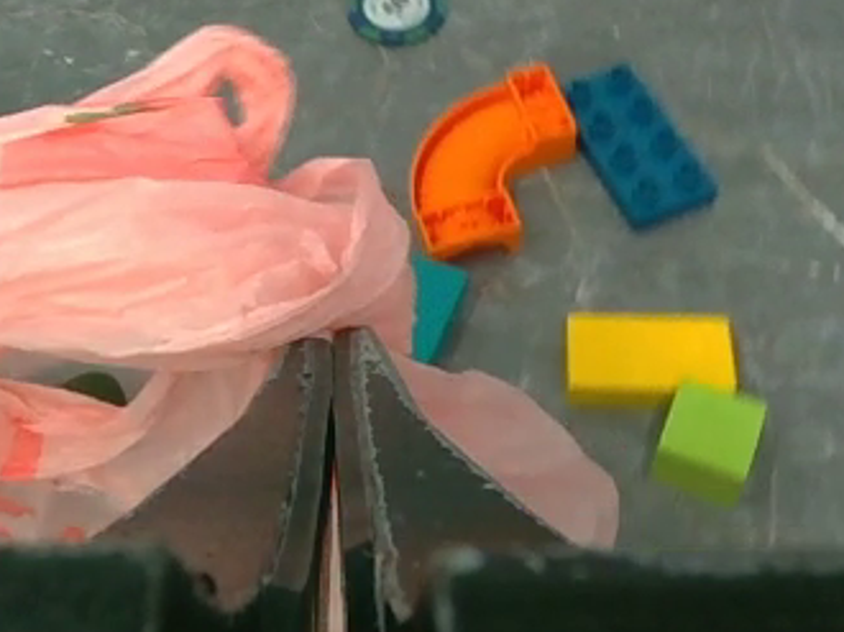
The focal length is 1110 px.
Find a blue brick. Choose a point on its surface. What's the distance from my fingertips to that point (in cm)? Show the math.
Where the fingertips would meet: pixel (336, 351), depth ≈ 14.9 cm
Blue brick: pixel (648, 167), depth ≈ 38.2 cm
Ahead = object depth - fingertip depth = 38.2 - 14.9 = 23.3 cm
Right of the fingertips ≈ 10.6 cm
Down from the fingertips ≈ -3.7 cm
Straight-line distance = sqrt(ahead^2 + right^2 + down^2) = sqrt(23.3^2 + 10.6^2 + (-3.7)^2) = 25.9 cm
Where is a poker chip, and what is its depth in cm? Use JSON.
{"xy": [400, 3], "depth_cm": 44.5}
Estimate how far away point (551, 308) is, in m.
0.36
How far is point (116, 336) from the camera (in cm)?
14.5
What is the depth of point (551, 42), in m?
0.43
